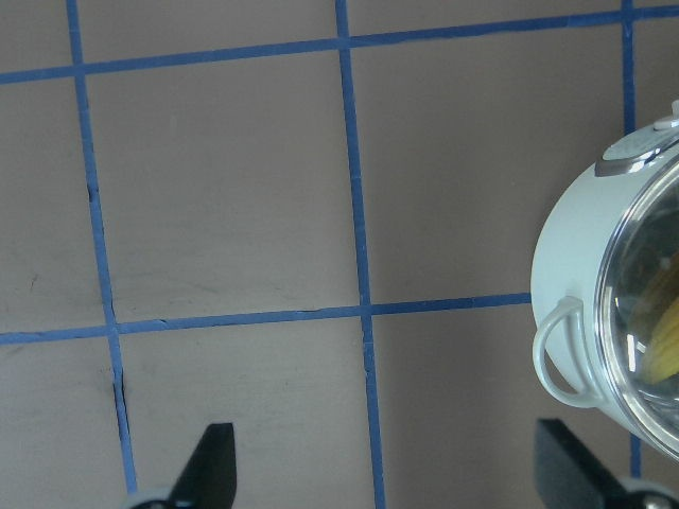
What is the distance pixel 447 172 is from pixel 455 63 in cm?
9.5

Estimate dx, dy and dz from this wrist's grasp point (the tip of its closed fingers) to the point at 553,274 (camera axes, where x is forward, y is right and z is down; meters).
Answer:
(0.210, 0.146, -0.043)

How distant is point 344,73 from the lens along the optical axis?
17.06 inches

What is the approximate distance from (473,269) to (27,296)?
42.0 cm

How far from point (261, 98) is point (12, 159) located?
0.240m

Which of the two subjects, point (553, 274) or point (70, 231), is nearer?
point (553, 274)

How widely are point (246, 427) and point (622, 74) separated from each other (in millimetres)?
466

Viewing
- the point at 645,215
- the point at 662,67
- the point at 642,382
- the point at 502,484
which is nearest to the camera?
the point at 645,215

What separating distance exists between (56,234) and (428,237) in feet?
1.132

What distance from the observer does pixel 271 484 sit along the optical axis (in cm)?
47.3

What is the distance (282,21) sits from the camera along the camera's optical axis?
43.1 centimetres

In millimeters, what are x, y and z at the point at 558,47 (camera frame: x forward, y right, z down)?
(424, 186, -179)

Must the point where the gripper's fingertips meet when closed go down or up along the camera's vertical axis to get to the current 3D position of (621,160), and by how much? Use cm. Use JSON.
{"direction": "up", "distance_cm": 12.2}

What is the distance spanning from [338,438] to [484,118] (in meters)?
0.324

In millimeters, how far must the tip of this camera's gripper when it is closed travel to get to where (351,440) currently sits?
328

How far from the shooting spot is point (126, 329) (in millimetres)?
464

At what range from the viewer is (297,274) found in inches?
17.81

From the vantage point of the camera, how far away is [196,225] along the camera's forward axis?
1.482 ft

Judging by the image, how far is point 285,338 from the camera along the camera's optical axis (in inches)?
18.05

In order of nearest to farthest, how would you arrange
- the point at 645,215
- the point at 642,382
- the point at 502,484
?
the point at 645,215 → the point at 642,382 → the point at 502,484

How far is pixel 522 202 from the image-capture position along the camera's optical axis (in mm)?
438

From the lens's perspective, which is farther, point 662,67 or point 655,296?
point 662,67

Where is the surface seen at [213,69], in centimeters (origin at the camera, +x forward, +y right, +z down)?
(43.7, -11.6, -16.4)

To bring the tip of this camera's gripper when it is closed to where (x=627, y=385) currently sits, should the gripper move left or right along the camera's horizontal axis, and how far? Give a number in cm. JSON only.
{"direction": "right", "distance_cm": 16.9}

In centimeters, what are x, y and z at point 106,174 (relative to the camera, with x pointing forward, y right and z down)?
(45.1, -21.8, -7.3)

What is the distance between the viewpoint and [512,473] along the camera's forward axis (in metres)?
0.462

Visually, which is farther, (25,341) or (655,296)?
(25,341)
